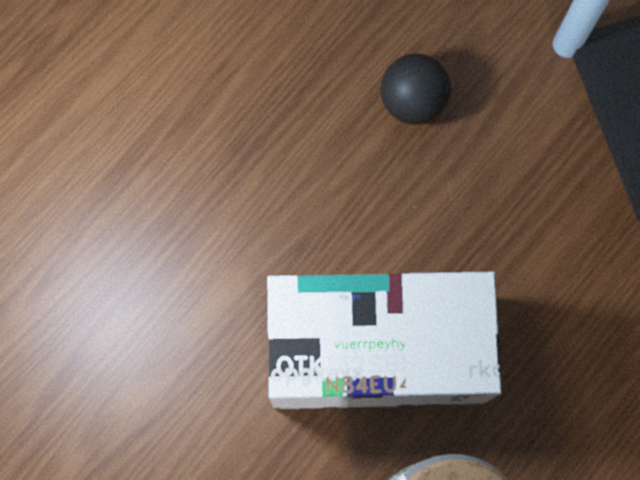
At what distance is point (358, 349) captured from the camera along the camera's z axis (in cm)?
62.5

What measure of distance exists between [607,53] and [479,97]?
8.3 cm

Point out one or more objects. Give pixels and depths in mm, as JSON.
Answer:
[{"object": "ball", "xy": [415, 89], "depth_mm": 691}]

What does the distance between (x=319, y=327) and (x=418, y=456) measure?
0.114m

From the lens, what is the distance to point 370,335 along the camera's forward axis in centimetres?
62.7

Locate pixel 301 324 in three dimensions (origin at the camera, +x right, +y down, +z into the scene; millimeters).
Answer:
(-10, 45, 628)

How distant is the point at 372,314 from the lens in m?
0.629

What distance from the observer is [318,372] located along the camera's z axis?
623 mm

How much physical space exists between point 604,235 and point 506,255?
0.061 m

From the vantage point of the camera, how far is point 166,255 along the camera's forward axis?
0.710 metres

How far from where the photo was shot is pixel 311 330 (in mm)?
627

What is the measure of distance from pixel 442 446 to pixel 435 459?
0.125 metres

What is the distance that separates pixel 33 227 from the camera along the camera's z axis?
714 millimetres

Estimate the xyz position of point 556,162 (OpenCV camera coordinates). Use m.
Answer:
(0.146, -0.048, 0.725)

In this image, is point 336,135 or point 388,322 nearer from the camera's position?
point 388,322

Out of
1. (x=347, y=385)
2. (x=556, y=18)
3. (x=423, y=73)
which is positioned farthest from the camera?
(x=556, y=18)

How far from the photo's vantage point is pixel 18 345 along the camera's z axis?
0.698 m
